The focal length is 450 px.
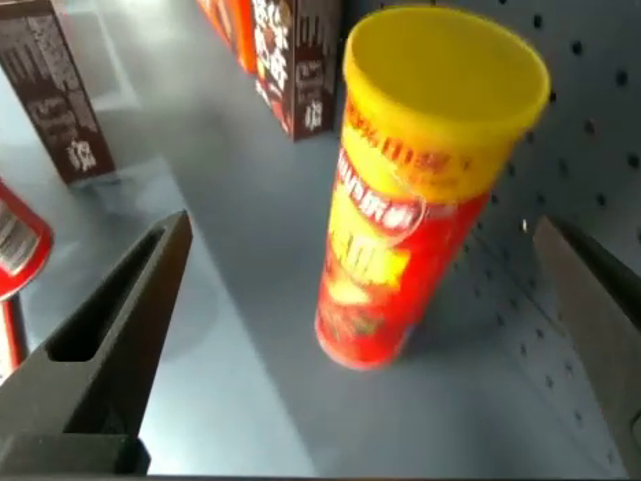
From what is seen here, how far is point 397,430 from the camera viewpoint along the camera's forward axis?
0.929 feet

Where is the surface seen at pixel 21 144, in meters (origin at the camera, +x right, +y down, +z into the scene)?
(-0.269, -0.086, 0.410)

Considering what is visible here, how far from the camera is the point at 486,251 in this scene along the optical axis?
0.301m

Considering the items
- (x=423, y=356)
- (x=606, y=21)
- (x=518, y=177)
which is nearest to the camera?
(x=606, y=21)

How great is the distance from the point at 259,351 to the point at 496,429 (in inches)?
6.51

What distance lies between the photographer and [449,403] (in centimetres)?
29.6

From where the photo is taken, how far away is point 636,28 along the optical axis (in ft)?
0.551

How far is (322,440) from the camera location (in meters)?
0.277

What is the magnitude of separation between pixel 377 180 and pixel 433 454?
7.81 inches

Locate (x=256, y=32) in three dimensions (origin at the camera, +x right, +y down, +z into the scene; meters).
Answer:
(-0.058, -0.190, 0.410)

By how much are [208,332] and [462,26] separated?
9.81 inches

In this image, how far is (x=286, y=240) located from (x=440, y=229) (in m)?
0.205

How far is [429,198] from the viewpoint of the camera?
0.530 ft

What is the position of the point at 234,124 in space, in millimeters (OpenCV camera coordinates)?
(-84, -115, 449)

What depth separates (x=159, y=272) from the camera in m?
0.101

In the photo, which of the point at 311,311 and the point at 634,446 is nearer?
the point at 634,446

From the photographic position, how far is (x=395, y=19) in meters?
0.162

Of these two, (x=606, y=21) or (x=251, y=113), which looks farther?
(x=251, y=113)

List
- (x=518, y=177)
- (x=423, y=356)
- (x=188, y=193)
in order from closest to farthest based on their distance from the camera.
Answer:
1. (x=518, y=177)
2. (x=423, y=356)
3. (x=188, y=193)

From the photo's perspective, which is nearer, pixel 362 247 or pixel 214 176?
pixel 362 247

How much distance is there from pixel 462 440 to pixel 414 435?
0.031m

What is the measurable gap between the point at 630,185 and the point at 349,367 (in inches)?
7.77

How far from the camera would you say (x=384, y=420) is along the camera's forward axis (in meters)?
0.287
